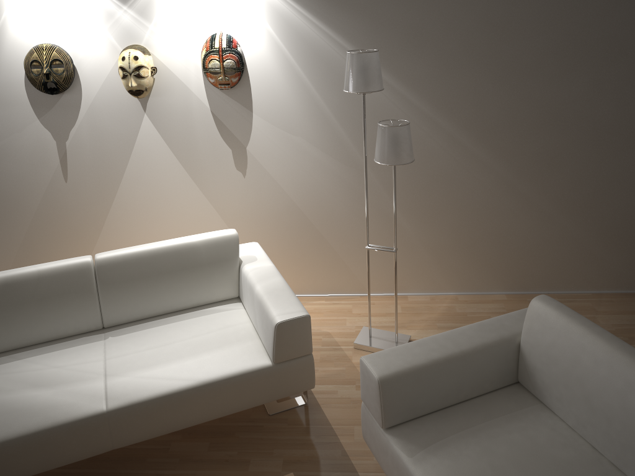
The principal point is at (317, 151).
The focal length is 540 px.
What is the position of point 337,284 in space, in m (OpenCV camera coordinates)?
(0.13, 0.90, 3.64)

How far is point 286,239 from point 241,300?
2.36ft

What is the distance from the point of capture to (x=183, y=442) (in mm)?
2476

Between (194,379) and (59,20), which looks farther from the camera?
(59,20)

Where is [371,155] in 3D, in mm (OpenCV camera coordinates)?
(339, 26, 3389)

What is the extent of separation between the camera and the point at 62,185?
3572mm

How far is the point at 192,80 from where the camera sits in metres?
3.33

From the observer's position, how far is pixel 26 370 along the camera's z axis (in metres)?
2.39

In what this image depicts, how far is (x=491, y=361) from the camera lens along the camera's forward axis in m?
2.12

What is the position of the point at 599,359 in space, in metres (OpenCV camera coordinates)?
(0.96, 0.71, 1.84)

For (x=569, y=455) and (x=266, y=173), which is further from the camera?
(x=266, y=173)

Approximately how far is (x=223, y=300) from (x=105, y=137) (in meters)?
1.35

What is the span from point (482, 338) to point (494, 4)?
74.2 inches

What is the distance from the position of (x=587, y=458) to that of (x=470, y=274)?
69.9 inches

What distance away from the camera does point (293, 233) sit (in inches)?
140

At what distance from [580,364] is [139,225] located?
2.72m

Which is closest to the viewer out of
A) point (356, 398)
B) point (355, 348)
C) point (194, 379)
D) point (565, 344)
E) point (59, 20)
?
point (565, 344)

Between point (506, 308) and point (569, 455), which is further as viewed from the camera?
point (506, 308)

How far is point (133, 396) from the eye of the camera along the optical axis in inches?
87.5

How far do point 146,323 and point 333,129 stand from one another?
5.00 ft

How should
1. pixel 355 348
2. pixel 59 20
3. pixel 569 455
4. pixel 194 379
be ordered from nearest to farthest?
1. pixel 569 455
2. pixel 194 379
3. pixel 355 348
4. pixel 59 20

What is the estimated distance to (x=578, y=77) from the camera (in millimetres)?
3187

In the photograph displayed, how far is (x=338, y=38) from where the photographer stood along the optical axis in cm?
321
